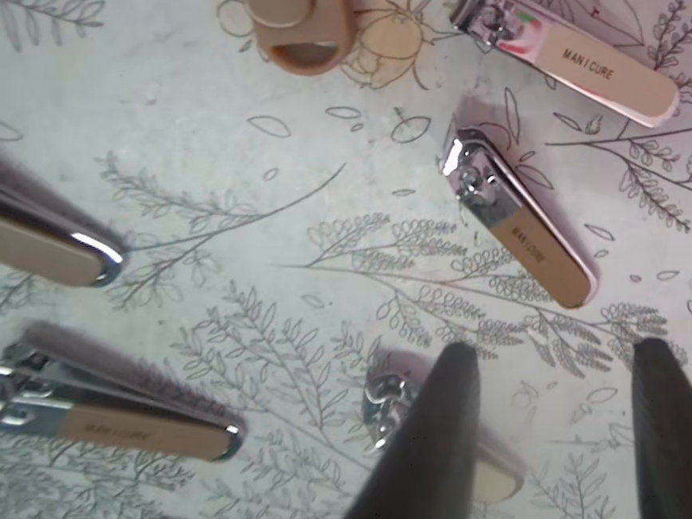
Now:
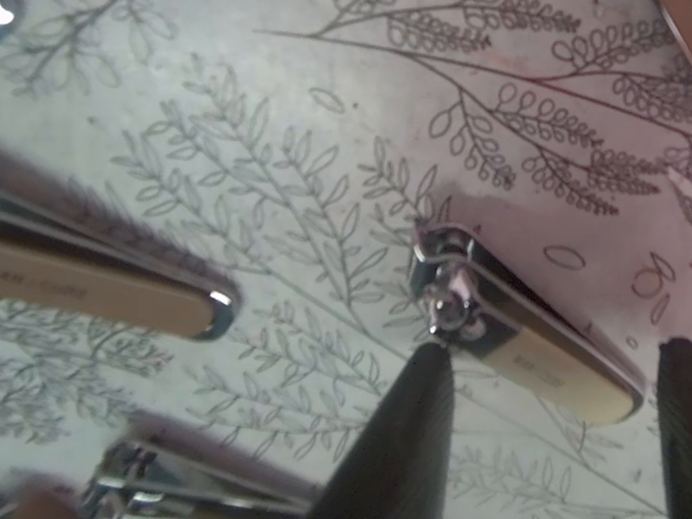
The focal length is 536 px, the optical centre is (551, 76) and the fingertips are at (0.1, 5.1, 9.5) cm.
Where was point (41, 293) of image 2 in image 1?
[116, 438]
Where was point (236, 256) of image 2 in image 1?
[246, 401]
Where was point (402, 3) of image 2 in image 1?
[361, 245]
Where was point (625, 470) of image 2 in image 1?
out of view
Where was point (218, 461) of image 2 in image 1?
out of view
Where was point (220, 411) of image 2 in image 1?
[224, 512]
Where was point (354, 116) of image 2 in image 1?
[329, 309]
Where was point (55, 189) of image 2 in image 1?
[129, 366]
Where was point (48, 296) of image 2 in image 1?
[119, 439]
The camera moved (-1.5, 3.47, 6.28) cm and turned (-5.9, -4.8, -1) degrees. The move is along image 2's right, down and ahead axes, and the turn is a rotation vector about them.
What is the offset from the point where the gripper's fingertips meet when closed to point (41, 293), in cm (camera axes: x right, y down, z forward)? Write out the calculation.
Same point in image 1: (116, 438)
Lens distortion: small
With the camera's turn undone = (116, 438) rotated by (5.9, 4.8, 1) degrees = (203, 338)
Parallax in x = 203 - 41 = 162 px
Pixels from centre = 203 - 551 = -348 px
Depth = (focal length · move right - pixels from centre · move ahead) / parallax = (536 · (-1.5) - (-348) · 6.28) / 162 = (-804 - (-2185.44)) / 162 = 1381.44 / 162 = 8.5 cm
Right of the camera ≈ -8.1 cm
Down from the camera ≈ 3.3 cm
Offset = (right, down, depth) - fingertips = (-8.1, 3.3, 8.5) - (0.1, 5.1, 9.5) = (-8.2, -1.8, -1.0) cm
Between the fingers? no
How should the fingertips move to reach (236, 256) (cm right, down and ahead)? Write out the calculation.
Same point in image 1: (246, 401)
Lens distortion: small
With the camera's turn undone = (246, 401) rotated by (5.9, 4.8, 1) degrees = (312, 314)
Parallax in x = 312 - 236 = 76 px
Pixels from centre = 312 - 551 = -239 px
Depth = (focal length · move right - pixels from centre · move ahead) / parallax = (536 · (-1.5) - (-239) · 6.28) / 76 = (-804 - (-1500.92)) / 76 = 696.92 / 76 = 9.2 cm
Right of the camera ≈ -5.4 cm
Down from the camera ≈ 2.9 cm
Offset = (right, down, depth) - fingertips = (-5.4, 2.9, 9.2) - (0.1, 5.1, 9.5) = (-5.5, -2.2, -0.3) cm
Between the fingers? no
